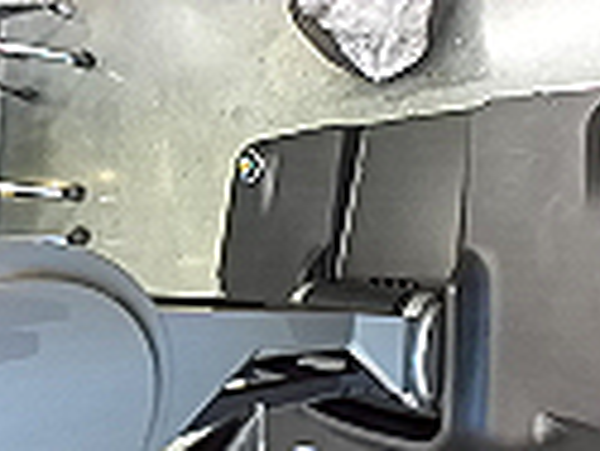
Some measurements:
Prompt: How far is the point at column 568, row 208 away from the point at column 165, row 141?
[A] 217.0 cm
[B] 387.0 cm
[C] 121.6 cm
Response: [C]

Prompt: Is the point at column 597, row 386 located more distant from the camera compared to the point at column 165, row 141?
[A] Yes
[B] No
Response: [B]

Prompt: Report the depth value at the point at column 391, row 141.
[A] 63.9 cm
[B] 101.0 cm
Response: [A]

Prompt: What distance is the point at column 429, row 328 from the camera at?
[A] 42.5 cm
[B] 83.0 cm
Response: [A]

